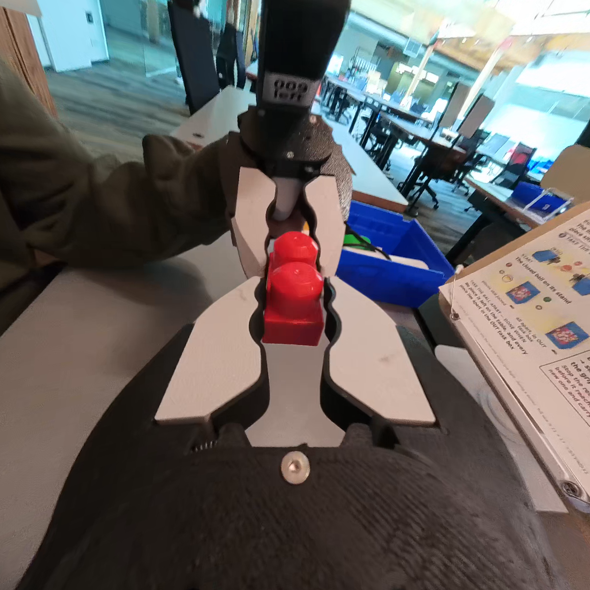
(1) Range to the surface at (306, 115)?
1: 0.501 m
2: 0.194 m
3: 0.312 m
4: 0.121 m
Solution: 2: 0.194 m
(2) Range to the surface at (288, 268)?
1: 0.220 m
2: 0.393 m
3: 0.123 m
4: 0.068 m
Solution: 3: 0.123 m
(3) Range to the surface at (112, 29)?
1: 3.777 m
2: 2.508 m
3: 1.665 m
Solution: 1: 3.777 m
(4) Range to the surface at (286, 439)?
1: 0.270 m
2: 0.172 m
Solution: 1: 0.270 m
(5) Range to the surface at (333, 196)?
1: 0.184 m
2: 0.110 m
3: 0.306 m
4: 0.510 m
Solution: 1: 0.184 m
